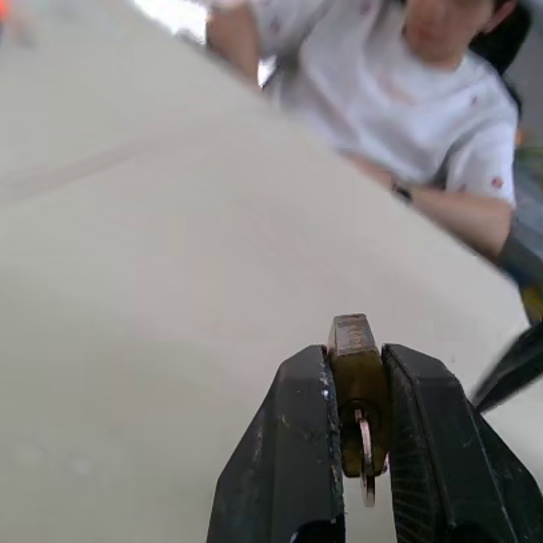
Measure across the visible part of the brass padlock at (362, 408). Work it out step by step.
Physical size ≈ 3.6 cm
Edges: (350, 315), (374, 491)
Size in the image = √((374 − 350)² + (491 − 315)²) = 178 px
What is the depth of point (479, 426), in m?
0.072
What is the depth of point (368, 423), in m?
0.091
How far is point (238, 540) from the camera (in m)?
0.058
